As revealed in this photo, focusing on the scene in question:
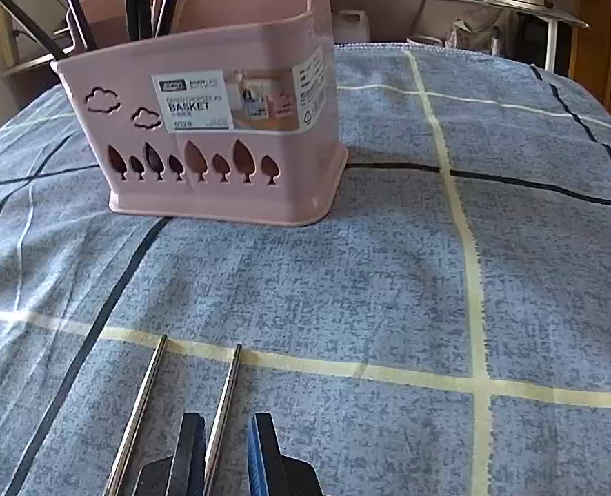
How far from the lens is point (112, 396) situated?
0.149 m

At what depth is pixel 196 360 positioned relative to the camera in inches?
6.39

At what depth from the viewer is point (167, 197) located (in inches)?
9.55

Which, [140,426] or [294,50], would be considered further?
[294,50]

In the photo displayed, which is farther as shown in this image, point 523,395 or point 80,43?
point 80,43

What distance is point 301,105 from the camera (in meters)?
0.191

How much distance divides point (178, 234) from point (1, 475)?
0.499 ft

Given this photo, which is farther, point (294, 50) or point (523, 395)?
point (294, 50)

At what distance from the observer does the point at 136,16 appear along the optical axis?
0.552 feet

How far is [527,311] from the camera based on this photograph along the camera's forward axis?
0.553ft

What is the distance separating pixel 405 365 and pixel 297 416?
4.6 cm

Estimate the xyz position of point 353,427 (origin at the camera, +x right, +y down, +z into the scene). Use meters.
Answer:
(0.018, 0.060, 0.137)

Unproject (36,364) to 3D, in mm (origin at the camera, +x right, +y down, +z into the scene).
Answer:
(-123, 51, 162)

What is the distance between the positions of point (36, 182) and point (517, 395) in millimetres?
358

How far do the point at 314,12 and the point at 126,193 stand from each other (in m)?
0.157

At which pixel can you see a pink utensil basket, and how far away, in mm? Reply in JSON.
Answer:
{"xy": [225, 133], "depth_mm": 205}

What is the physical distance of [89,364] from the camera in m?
0.162

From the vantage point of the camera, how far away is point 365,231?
0.706 feet
